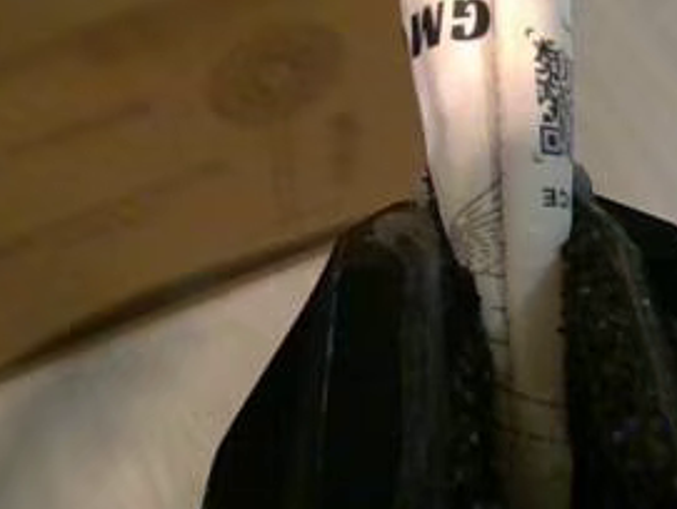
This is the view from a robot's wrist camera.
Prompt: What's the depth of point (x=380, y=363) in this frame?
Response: roughly 6.9 cm

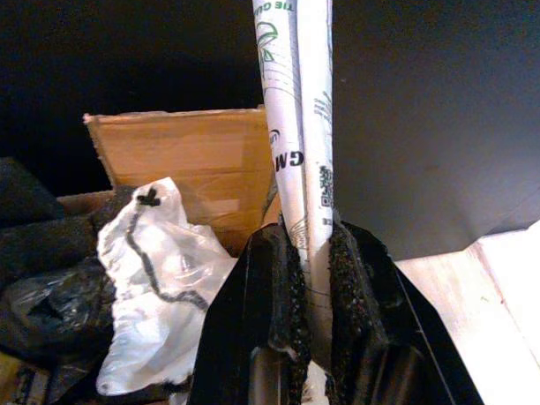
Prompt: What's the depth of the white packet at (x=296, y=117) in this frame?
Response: roughly 8.5 cm

